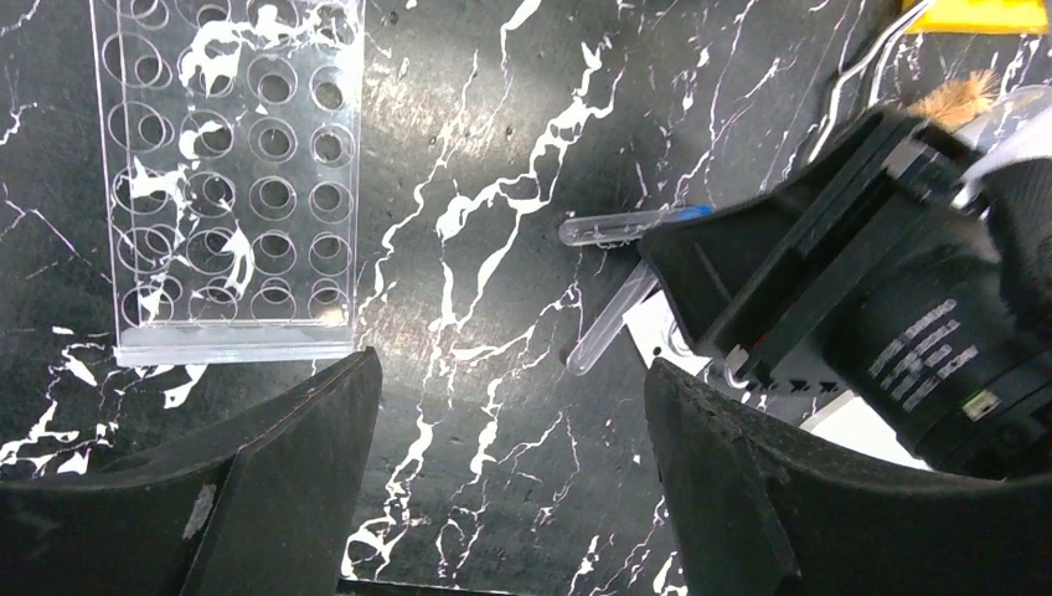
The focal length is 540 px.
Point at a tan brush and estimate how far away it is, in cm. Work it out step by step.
Location: (962, 98)
Edge pixels: (945, 83), (969, 121)
Apparent size = sqrt((969 - 945)**2 + (121 - 83)**2) = 45 px
True size ~ 2.6 cm
Depth = focal length * true size / apparent size = 540 * 2.6 / 45 = 31.2 cm
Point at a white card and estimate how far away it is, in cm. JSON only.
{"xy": [648, 319], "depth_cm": 28.8}
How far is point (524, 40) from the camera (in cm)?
22.8
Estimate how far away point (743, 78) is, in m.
0.273
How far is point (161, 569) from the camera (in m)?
0.061
